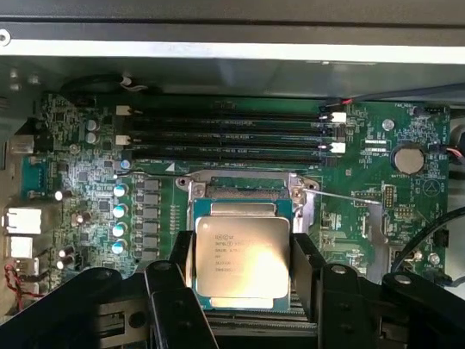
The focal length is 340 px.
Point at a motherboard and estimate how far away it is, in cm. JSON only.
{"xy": [127, 161], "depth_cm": 24.6}
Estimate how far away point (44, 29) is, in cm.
10.0
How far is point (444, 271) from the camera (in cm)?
24.2
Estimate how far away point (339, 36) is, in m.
0.096
